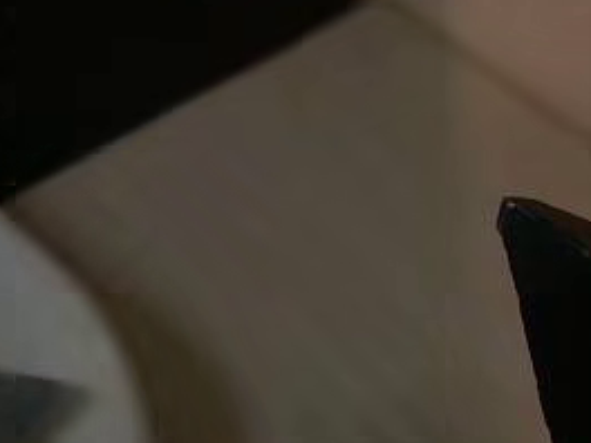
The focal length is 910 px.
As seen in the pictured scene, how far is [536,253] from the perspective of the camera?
0.364ft

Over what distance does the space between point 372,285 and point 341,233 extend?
59mm

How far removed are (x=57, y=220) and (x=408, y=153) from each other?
1.207 ft

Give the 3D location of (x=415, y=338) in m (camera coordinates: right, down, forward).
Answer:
(0.105, 0.104, 0.868)

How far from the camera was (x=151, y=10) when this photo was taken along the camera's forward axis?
0.80 m

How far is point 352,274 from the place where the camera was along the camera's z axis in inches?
35.00

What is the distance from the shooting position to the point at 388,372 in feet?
2.80

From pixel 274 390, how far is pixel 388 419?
0.10m

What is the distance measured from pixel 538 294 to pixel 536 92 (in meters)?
0.96

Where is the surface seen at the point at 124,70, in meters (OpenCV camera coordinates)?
(-0.162, -0.143, 0.841)

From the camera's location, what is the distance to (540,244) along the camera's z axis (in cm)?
11.0

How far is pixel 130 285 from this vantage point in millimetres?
862

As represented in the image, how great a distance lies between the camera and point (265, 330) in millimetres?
857

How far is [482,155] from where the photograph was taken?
3.196 ft

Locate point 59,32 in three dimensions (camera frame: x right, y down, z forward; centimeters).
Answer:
(-20.5, -16.4, 76.0)

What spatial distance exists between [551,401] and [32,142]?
0.77 m

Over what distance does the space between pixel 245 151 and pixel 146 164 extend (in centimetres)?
10.4

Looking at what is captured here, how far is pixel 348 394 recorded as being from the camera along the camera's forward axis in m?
0.84
